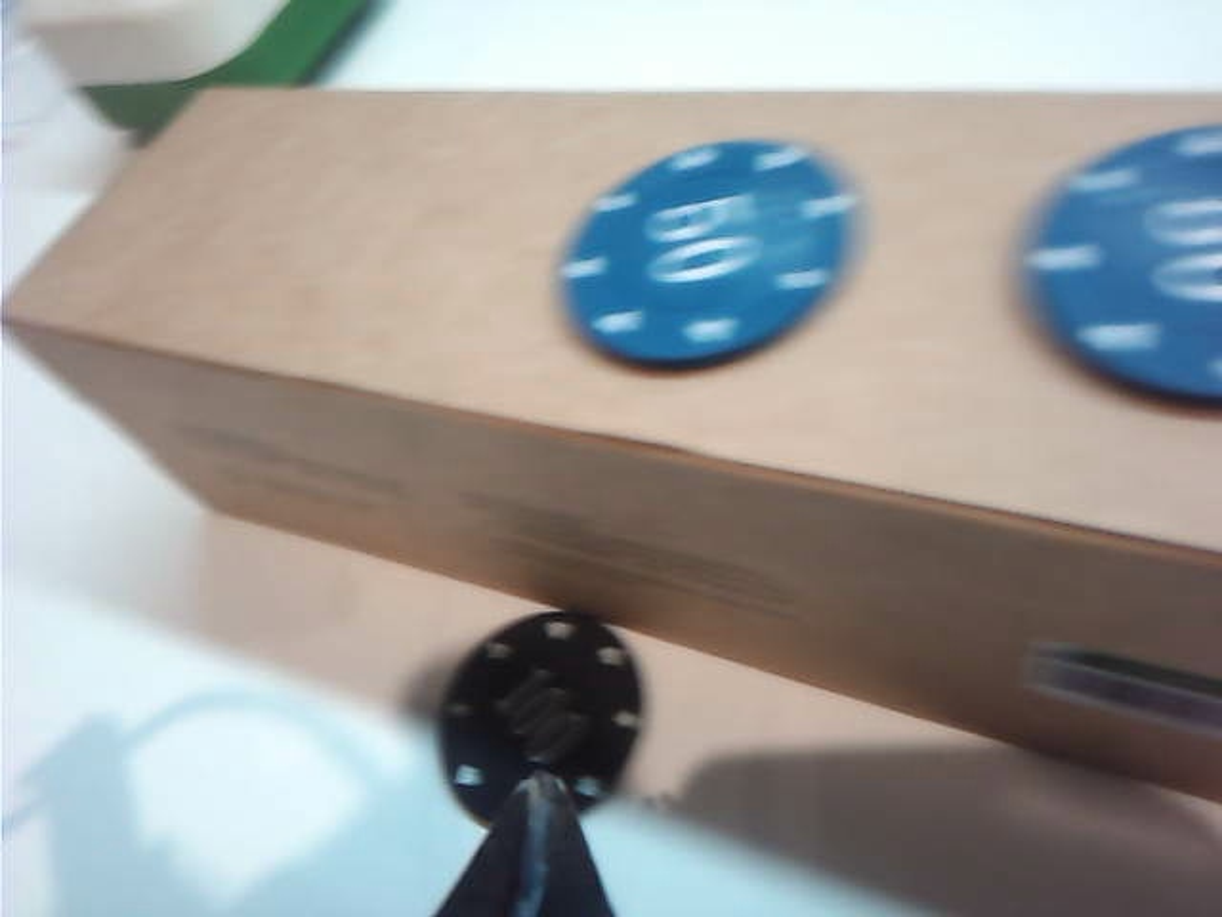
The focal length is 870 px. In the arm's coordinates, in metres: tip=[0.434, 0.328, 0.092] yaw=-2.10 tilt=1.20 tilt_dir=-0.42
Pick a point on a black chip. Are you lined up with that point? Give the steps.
Black chip: at (539, 713)
Spot straight below the gripper: (667, 890)
Offset right in the picture ≈ -0.023 m
Offset up in the picture ≈ 0.029 m
Picture right, in the arm's axes = (cos(yaw), sin(yaw)) = (cos(-2.10), sin(-2.10)) = (-0.505, -0.863)
Picture up, in the arm's axes = (-sin(yaw), cos(yaw)) = (0.863, -0.505)
Move = offset right · picture right + offset up · picture up = -0.023 · (-0.505, -0.863) + 0.029 · (0.863, -0.505) = (0.037, 0.005) m
Goal = tip + move = (0.434, 0.328) + (0.037, 0.005) = (0.471, 0.333) m
Length of the move = √(0.037² + 0.005²) = 0.037 m
Lined up (within 0.02 m)? 0.037 ≥ 0.02, so no
